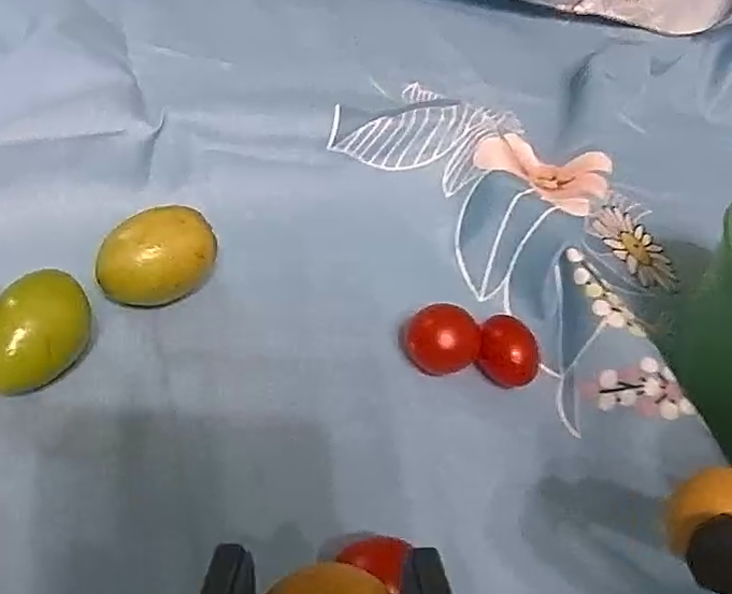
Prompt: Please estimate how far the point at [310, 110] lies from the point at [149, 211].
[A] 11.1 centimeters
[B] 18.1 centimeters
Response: A

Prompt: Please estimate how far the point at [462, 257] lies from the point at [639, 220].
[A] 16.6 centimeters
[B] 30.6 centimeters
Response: A

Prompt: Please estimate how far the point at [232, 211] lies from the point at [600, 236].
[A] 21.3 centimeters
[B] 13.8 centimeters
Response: A

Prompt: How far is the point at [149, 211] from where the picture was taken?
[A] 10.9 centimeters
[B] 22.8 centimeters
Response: B

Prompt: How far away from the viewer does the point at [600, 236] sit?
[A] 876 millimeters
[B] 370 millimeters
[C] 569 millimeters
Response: B

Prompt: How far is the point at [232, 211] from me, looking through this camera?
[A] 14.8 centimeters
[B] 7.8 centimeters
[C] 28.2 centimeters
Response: C

